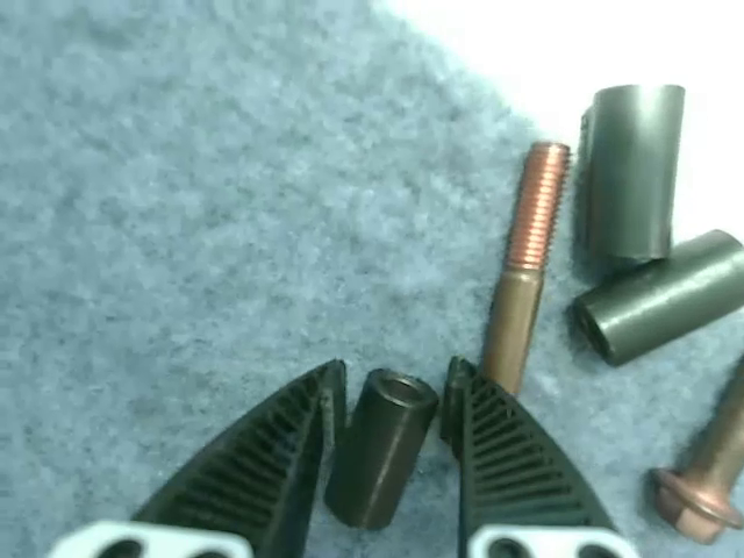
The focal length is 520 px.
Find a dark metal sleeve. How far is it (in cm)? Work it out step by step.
Position in the image: (396, 407)
Edges: (348, 524), (409, 376)
Size in pixels = sqrt((409 - 348)**2 + (524 - 376)**2) = 160 px
Actual size ~ 3.6 cm
Distance = focal length * actual size / size in pixels = 520 * 3.6 / 160 = 11.7 cm
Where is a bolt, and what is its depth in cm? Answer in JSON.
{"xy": [517, 295], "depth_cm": 11.4}
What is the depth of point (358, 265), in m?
0.122
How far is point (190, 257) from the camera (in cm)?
12.3
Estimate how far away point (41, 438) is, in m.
0.135
